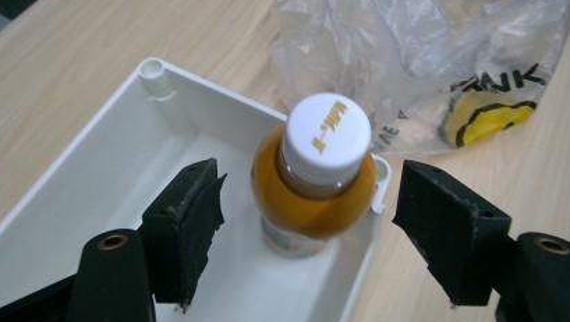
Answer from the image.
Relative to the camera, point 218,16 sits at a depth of 34.7cm.
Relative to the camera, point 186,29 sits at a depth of 33.8cm.
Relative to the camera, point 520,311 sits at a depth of 6.2cm.
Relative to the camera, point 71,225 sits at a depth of 21.6cm.
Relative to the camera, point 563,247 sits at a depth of 6.2cm.
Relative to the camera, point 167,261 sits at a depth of 7.0cm.
